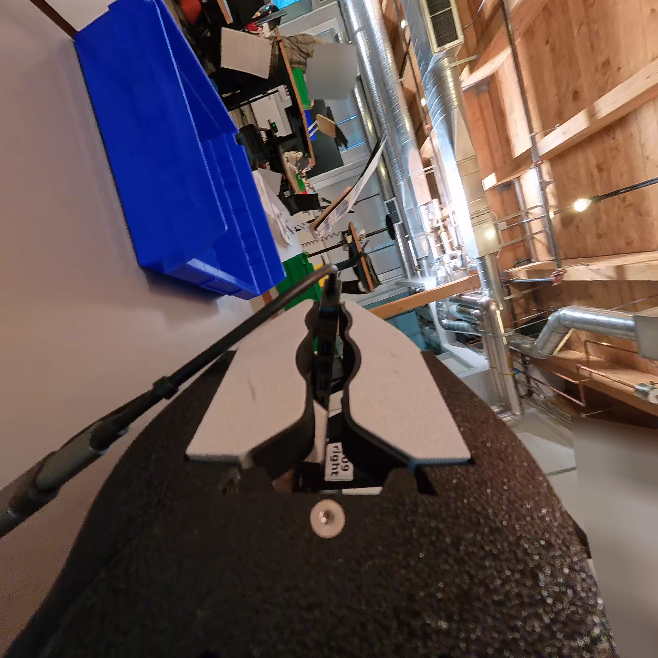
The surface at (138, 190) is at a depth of 0.279 m.
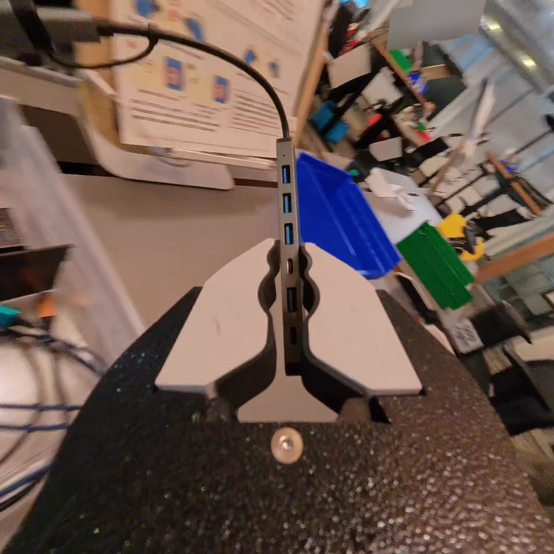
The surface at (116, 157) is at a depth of 0.393 m.
